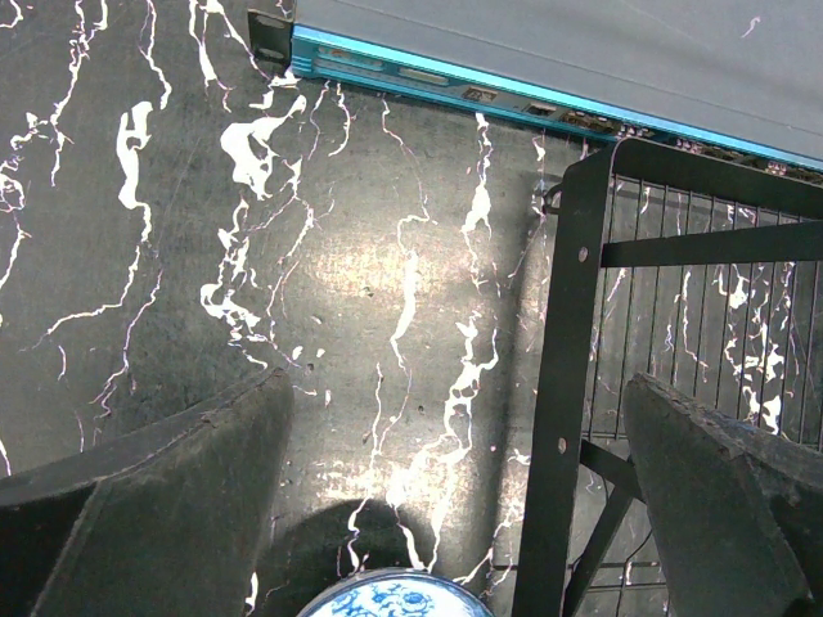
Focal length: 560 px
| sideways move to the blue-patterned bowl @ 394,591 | Left 3.5 cm |
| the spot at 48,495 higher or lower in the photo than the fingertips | Lower |
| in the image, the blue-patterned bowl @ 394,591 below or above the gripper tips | Below |
